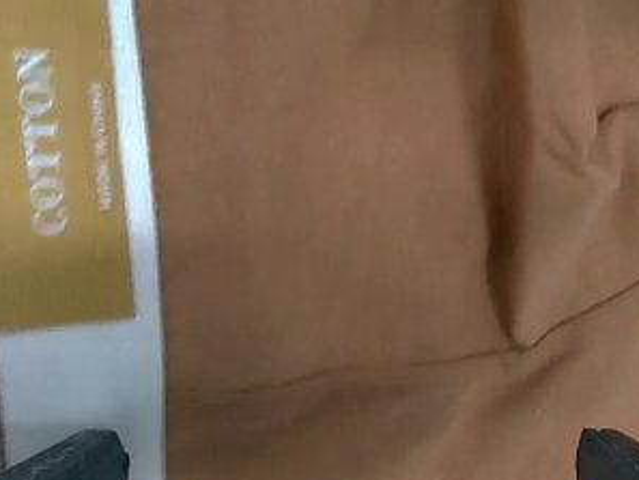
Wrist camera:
What distance is the underwear at pixel x=418, y=212 from the camera at, in inches? Number only. 6.3
Can you tell how far the point at x=134, y=466 is from the camera, in inches? Number only. 6.0
What's the camera depth reading for the point at x=168, y=35, in inches? Number only. 5.5
what is distance of the point at x=356, y=332 to the camera
Use inches. Number only. 6.3
Give me the depth of the point at x=203, y=412. Use inches. Number only. 6.1
